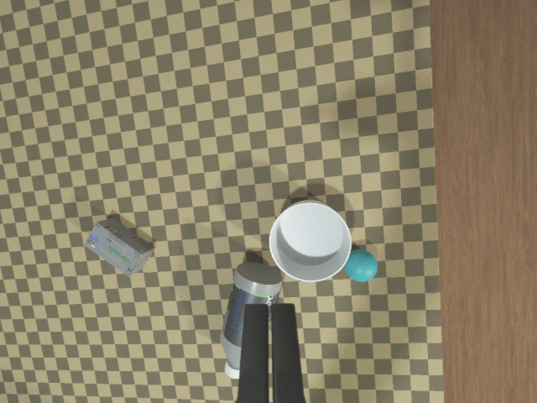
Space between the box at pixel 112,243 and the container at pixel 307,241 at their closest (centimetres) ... 18.1
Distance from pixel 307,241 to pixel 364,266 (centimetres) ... 7.8
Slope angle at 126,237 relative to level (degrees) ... 89
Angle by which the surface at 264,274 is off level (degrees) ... 90
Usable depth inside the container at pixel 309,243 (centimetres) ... 4.4
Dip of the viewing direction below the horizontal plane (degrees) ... 79
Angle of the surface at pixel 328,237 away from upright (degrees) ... 90
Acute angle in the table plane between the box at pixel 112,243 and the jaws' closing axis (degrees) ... 34
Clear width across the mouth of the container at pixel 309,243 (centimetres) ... 9.2
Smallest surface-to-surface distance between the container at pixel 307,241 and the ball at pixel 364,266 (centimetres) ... 0.7
